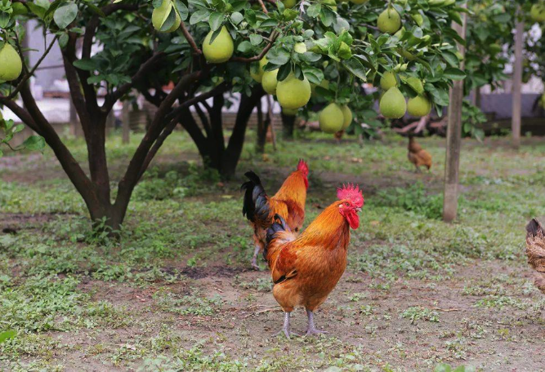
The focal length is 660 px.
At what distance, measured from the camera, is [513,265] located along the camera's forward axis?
573cm

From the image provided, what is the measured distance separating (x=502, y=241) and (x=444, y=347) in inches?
113

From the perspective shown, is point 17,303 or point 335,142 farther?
point 335,142

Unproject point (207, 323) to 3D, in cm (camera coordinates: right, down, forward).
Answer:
(-41, 87, 417)

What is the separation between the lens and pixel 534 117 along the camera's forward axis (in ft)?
57.7

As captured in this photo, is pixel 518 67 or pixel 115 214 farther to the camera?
pixel 518 67

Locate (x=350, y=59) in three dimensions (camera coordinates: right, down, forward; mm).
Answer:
(451, -739, 3840)

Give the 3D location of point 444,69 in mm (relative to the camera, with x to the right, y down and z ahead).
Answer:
(1207, -819, 4645)

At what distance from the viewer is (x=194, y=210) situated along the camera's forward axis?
7.35 meters

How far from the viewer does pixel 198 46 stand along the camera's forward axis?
201 inches

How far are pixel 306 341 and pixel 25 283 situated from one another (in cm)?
206

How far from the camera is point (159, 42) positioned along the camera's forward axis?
255 inches

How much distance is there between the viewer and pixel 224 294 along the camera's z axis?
4.79 meters

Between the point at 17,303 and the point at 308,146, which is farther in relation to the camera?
the point at 308,146

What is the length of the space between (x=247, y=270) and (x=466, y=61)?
3273 millimetres

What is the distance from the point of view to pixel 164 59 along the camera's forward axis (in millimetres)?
6445

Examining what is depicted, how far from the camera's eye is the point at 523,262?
580 centimetres

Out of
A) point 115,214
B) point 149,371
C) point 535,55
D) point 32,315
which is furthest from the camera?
point 535,55

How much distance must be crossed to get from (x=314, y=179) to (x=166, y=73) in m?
3.20

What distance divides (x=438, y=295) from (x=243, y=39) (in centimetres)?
235

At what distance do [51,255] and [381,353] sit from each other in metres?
2.96

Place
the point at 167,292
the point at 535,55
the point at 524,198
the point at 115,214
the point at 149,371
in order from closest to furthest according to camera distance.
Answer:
the point at 149,371 < the point at 167,292 < the point at 115,214 < the point at 524,198 < the point at 535,55

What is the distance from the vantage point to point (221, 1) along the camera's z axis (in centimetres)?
379
